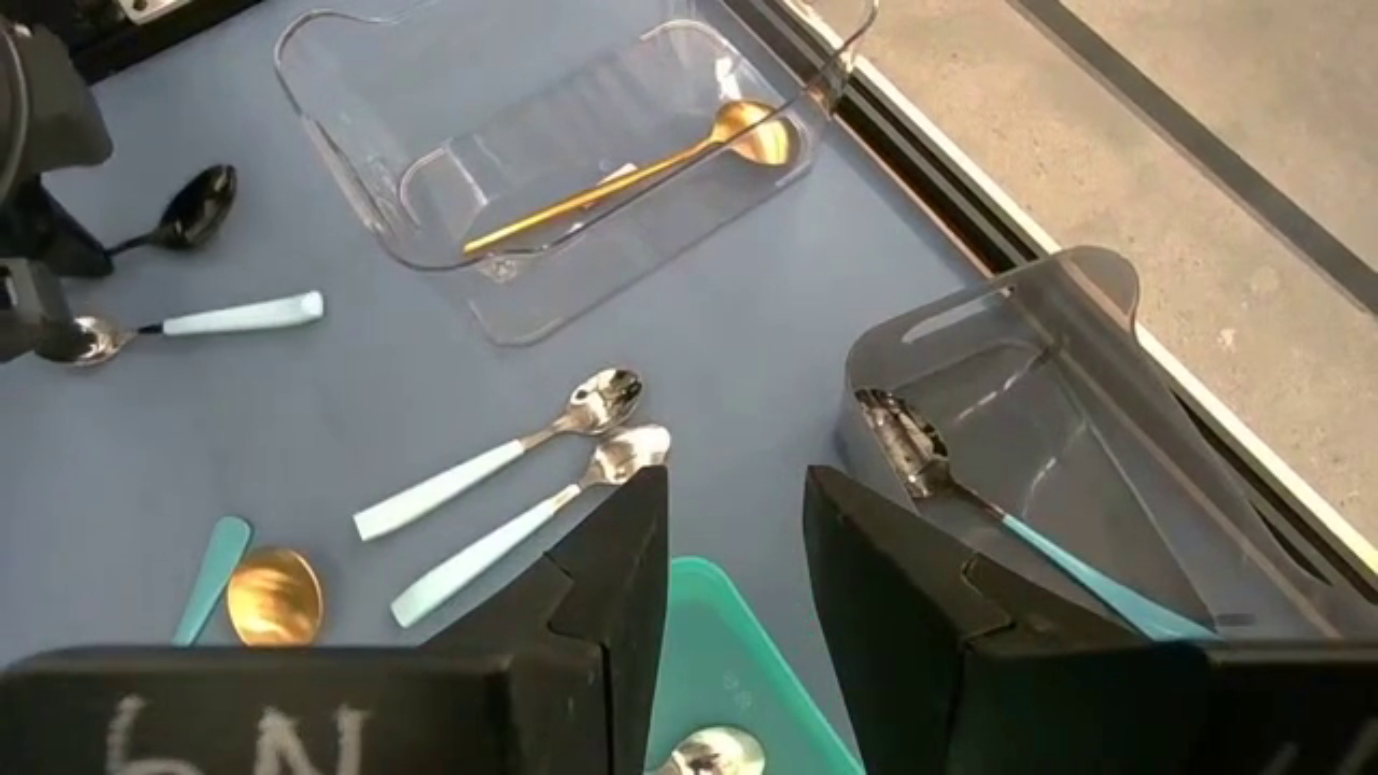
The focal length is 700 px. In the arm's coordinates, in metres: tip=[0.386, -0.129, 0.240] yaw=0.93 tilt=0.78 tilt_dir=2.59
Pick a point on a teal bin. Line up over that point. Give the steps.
Teal bin: at (724, 685)
Spot straight below the gripper: (750, 613)
Gap right in the picture: about -0.013 m
Gap up in the picture: about -0.026 m
Picture right, in the arm's axes = (cos(yaw), sin(yaw)) = (cos(0.93), sin(0.93)) = (0.598, 0.802)
Picture up, in the arm's axes = (-sin(yaw), cos(yaw)) = (-0.802, 0.598)
Move = gap right * picture right + gap up * picture up = -0.013 * (0.598, 0.802) + (-0.026) * (-0.802, 0.598) = (0.013, -0.026) m
Target = tip + move = (0.386, -0.129) + (0.013, -0.026) = (0.399, -0.155) m
Length of the move = sqrt(0.013^2 + (-0.026)^2) = 0.029 m
Lined up before the move (within 0.02 m)? 0.029 >= 0.02, so no
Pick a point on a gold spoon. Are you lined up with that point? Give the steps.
Gold spoon: at (274, 595)
Spot straight below the gripper: (750, 613)
Gap right in the picture: about -0.219 m
Gap up in the picture: about 0.010 m
Picture right, in the arm's axes = (cos(yaw), sin(yaw)) = (cos(0.93), sin(0.93)) = (0.598, 0.802)
Picture up, in the arm's axes = (-sin(yaw), cos(yaw)) = (-0.802, 0.598)
Move = gap right * picture right + gap up * picture up = -0.219 * (0.598, 0.802) + 0.010 * (-0.802, 0.598) = (-0.139, -0.170) m
Target = tip + move = (0.386, -0.129) + (-0.139, -0.170) = (0.247, -0.299) m
Length of the move = sqrt((-0.139)^2 + (-0.170)^2) = 0.220 m
Lined up (within 0.02 m)? 0.220 >= 0.02, so no
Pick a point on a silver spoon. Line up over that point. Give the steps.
Silver spoon: at (606, 399)
Spot straight below the gripper: (750, 613)
Gap right in the picture: about -0.071 m
Gap up in the picture: about 0.110 m
Picture right, in the arm's axes = (cos(yaw), sin(yaw)) = (cos(0.93), sin(0.93)) = (0.598, 0.802)
Picture up, in the arm's axes = (-sin(yaw), cos(yaw)) = (-0.802, 0.598)
Move = gap right * picture right + gap up * picture up = -0.071 * (0.598, 0.802) + 0.110 * (-0.802, 0.598) = (-0.131, 0.009) m
Target = tip + move = (0.386, -0.129) + (-0.131, 0.009) = (0.255, -0.120) m
Length of the move = sqrt((-0.131)^2 + 0.009^2) = 0.131 m
Lined up before the move (within 0.02 m)? 0.131 >= 0.02, so no
